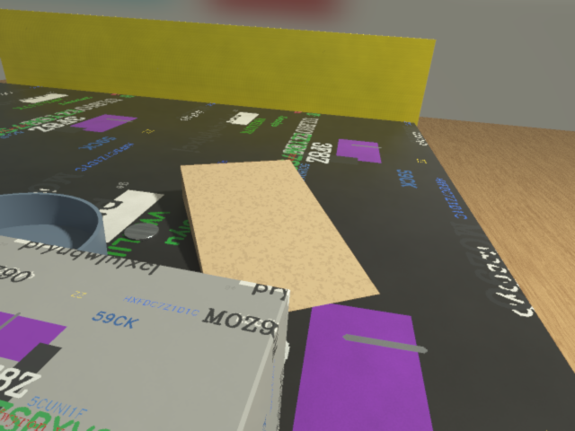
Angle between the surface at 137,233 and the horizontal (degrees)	1
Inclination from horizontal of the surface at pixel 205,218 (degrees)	10
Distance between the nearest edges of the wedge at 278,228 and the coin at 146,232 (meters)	0.023
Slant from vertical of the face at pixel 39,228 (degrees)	88
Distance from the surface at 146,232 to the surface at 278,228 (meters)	0.097
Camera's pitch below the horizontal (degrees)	27
